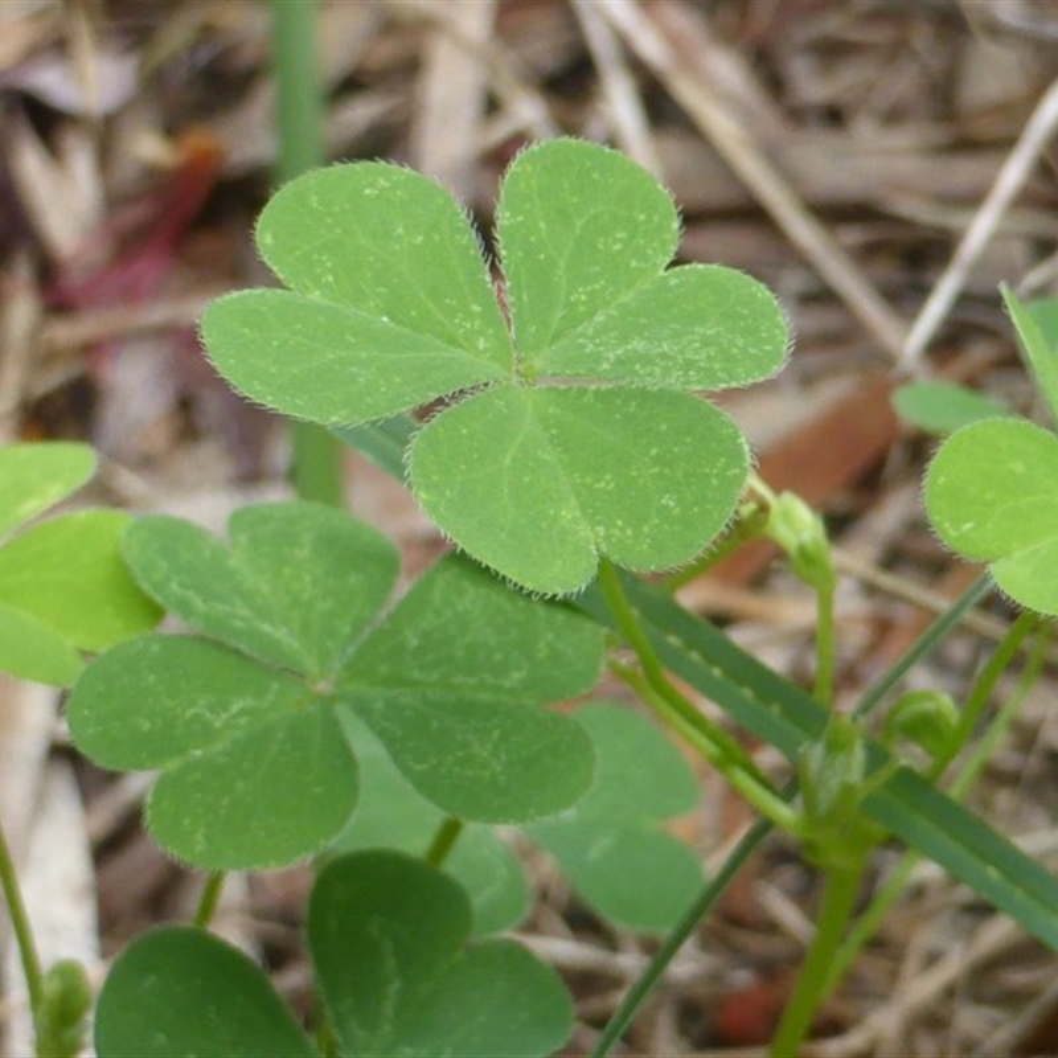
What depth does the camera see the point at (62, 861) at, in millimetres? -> 140 millimeters
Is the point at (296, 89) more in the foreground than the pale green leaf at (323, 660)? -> No
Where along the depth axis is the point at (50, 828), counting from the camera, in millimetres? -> 142 millimeters
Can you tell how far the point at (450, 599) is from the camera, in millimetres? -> 99 millimeters
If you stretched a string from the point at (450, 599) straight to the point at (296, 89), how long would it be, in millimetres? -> 37 millimeters
